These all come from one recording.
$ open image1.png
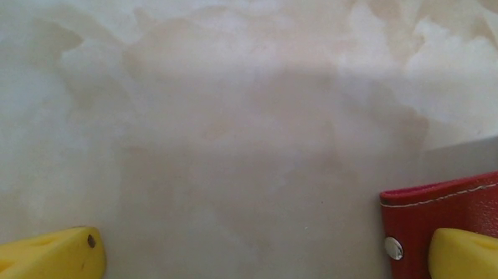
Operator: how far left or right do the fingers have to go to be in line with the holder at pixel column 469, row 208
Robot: 5.9 cm right
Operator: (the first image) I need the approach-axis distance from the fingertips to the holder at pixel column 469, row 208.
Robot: ~0.6 cm
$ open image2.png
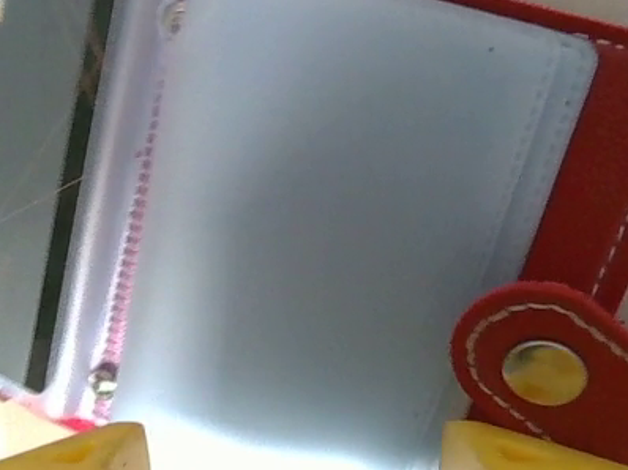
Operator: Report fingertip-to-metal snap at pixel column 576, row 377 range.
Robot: ~4.1 cm
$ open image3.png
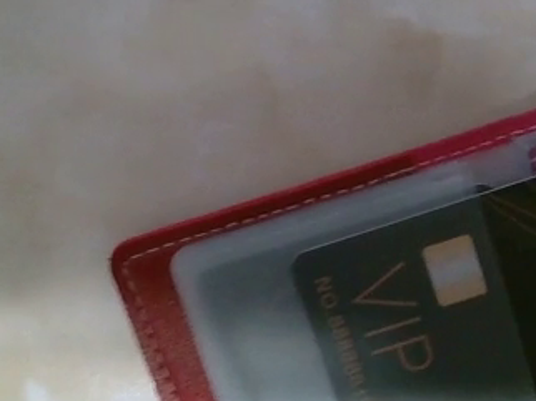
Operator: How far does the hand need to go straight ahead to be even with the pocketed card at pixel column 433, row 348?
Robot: ~2.0 cm
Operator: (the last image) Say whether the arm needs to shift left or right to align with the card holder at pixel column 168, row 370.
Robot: Left
